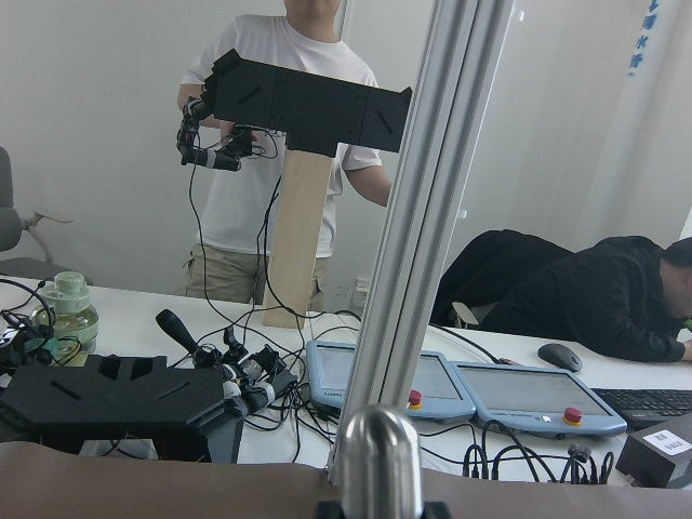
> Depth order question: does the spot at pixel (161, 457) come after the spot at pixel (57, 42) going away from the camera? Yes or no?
no
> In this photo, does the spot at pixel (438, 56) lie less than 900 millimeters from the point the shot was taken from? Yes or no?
yes
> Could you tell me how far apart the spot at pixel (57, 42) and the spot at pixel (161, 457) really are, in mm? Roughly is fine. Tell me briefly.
Best guess: 1984 millimeters.
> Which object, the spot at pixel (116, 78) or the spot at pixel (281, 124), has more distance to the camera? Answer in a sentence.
The spot at pixel (116, 78) is more distant.
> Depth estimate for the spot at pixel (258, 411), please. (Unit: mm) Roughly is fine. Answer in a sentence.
It's about 827 millimeters away.
